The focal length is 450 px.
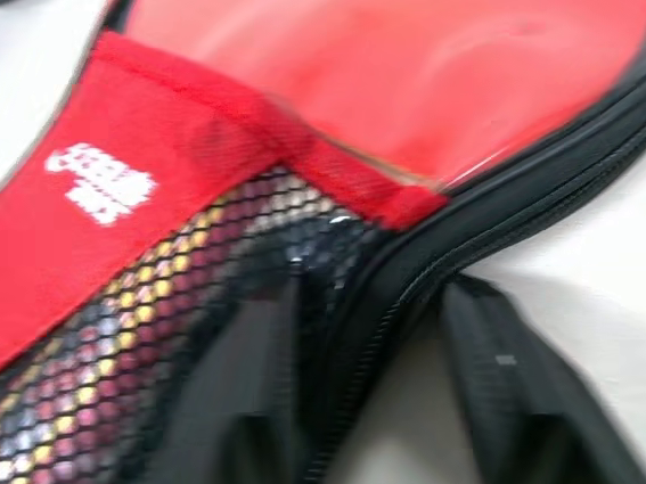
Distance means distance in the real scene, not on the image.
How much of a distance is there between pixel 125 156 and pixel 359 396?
83mm

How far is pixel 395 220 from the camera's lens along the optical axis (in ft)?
0.288

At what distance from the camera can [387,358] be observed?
0.092 m

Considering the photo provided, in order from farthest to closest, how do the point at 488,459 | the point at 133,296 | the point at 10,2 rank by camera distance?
the point at 10,2 > the point at 133,296 > the point at 488,459

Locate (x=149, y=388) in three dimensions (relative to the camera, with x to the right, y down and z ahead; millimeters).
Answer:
(-32, 27, 82)

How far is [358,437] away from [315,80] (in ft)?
0.273

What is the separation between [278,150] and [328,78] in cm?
2.7

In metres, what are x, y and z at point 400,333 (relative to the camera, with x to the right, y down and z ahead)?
(0.016, 0.019, 0.091)

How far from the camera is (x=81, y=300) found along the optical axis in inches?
3.98

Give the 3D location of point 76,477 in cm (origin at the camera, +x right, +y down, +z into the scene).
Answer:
(-4.5, 4.3, 7.9)

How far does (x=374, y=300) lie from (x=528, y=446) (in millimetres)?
36

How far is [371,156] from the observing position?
98 millimetres

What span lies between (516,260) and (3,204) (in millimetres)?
129

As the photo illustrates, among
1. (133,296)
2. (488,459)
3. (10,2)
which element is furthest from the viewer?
(10,2)

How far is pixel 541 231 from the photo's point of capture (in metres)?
0.094

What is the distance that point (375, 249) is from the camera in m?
0.088

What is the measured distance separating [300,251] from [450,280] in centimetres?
3.1

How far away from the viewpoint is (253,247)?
0.093m

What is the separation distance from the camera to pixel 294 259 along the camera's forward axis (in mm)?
91

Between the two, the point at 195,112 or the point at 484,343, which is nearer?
the point at 484,343

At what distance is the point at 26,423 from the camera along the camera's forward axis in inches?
3.55
